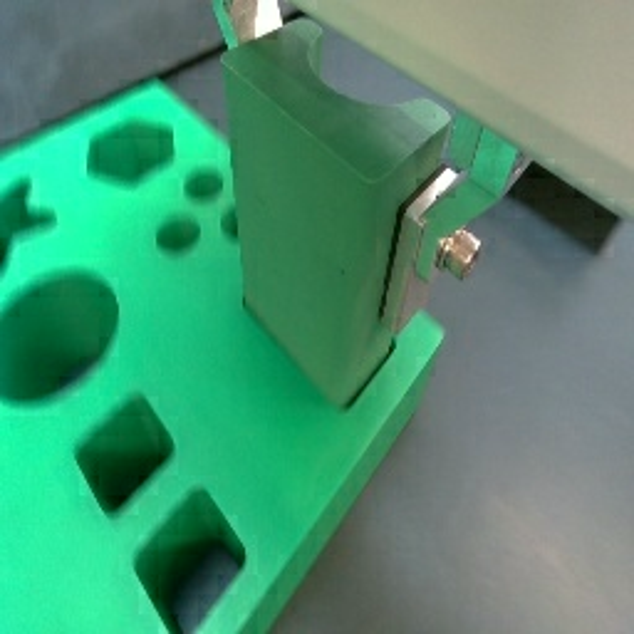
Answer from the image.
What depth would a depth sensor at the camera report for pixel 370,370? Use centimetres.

15.1cm

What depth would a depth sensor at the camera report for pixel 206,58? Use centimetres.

39.0cm

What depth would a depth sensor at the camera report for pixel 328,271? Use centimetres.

11.6cm

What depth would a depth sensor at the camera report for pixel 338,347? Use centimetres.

12.9cm

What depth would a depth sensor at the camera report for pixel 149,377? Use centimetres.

14.8cm

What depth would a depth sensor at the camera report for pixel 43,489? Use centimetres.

12.5cm

